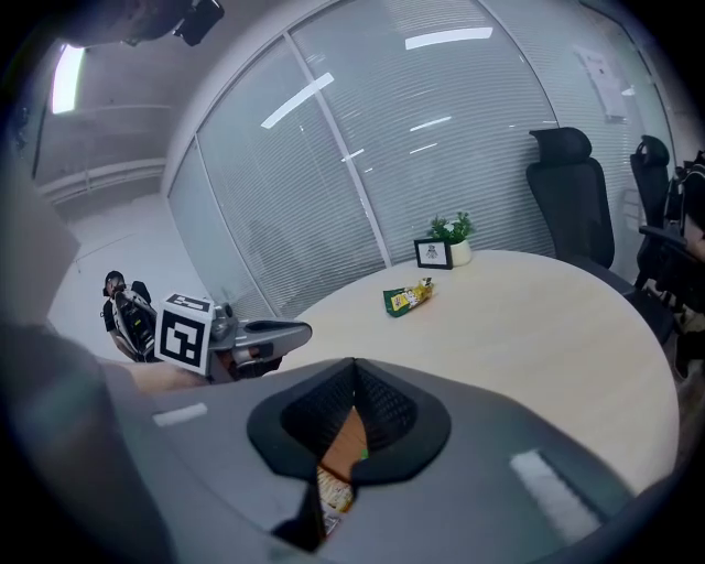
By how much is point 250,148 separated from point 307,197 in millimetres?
559

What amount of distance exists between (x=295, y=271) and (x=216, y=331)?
95.7 cm

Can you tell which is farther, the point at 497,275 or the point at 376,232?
the point at 376,232

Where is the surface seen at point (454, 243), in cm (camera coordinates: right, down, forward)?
(34.0, -11.9, 51.1)

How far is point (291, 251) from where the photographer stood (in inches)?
40.25

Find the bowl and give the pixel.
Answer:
(347, 438)

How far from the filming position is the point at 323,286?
1.063 meters

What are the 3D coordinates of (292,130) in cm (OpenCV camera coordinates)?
(-33.5, -80.4, 69.4)

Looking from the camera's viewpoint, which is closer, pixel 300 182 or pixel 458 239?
pixel 458 239

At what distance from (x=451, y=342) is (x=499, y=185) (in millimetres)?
755

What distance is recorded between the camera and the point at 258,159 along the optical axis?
815 millimetres

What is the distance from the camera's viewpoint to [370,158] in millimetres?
666

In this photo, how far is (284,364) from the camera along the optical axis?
412mm

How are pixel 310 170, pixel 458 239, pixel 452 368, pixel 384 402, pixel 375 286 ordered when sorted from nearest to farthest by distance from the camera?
pixel 384 402 → pixel 452 368 → pixel 458 239 → pixel 375 286 → pixel 310 170

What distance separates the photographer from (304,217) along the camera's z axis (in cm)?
89.9

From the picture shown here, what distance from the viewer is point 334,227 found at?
0.873 metres

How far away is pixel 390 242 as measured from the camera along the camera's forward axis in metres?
0.815

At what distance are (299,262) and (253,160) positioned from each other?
28.82 inches
